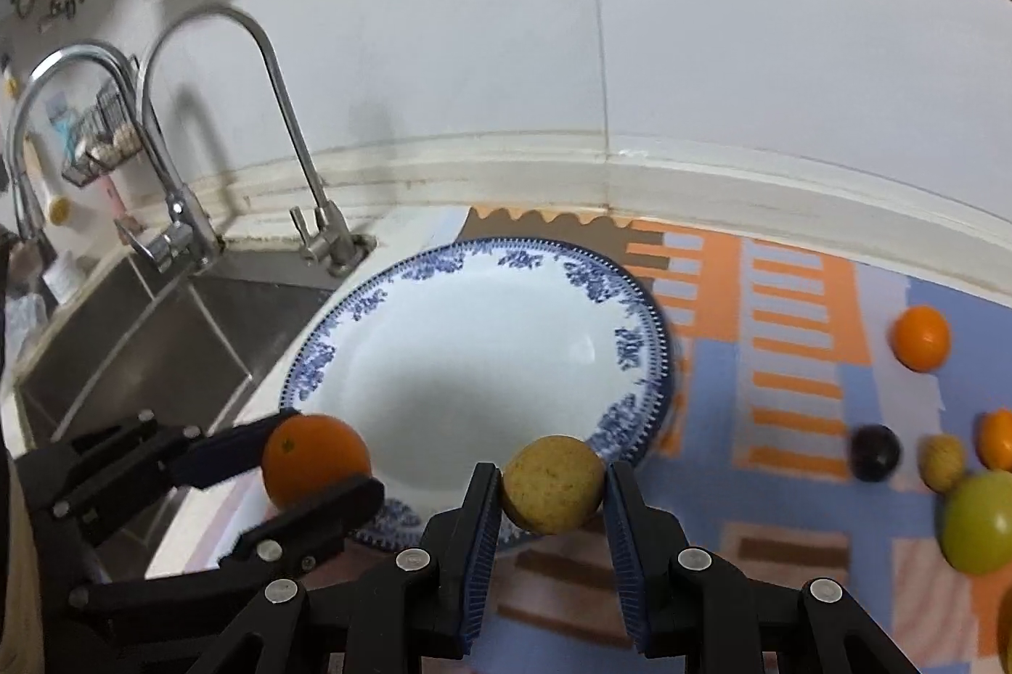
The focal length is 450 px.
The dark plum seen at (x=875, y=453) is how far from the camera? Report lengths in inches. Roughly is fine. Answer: 6in.
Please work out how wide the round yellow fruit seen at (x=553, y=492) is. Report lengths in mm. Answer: 26mm.
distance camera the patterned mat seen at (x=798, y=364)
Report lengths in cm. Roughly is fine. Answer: 22cm.
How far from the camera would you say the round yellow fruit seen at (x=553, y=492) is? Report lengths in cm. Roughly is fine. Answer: 11cm.
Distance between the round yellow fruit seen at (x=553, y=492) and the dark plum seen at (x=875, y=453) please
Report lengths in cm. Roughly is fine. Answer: 15cm.
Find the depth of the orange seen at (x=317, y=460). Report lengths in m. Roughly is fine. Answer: 0.13m.
